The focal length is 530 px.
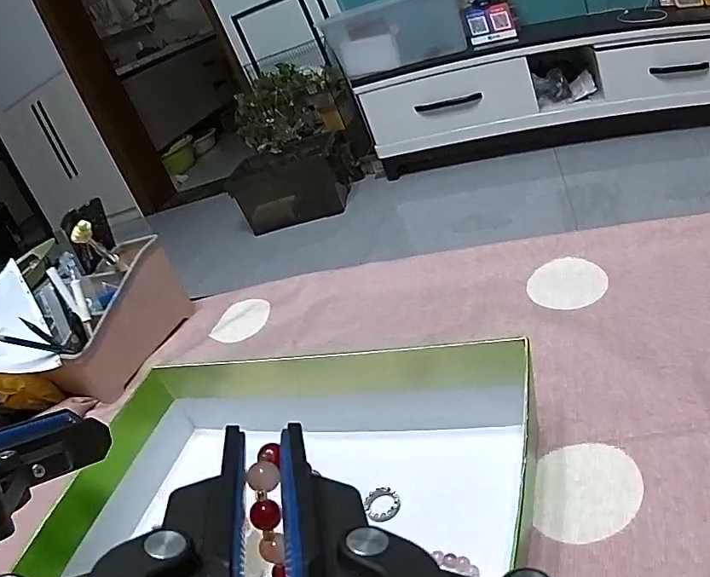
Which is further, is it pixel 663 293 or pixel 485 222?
pixel 485 222

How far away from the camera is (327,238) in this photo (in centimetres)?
170.9

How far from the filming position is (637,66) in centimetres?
142.9

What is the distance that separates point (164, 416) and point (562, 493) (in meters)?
0.29

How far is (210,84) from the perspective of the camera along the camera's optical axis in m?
3.57

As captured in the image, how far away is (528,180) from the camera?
62.28 inches

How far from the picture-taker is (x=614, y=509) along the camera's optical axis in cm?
24.7

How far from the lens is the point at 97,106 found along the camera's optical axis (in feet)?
7.81

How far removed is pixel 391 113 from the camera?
1747 mm

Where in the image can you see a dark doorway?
(102, 8)

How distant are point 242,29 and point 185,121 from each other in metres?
1.50

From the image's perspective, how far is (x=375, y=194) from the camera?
1858 mm

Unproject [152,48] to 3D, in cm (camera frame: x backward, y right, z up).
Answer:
(-362.3, -152.3, 193.0)

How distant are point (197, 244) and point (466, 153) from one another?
1118 millimetres

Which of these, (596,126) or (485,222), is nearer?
(485,222)

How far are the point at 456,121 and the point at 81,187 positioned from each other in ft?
7.01

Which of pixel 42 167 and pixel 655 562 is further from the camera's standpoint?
pixel 42 167

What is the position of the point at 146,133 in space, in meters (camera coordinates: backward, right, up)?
(-2.713, -1.153, 0.893)
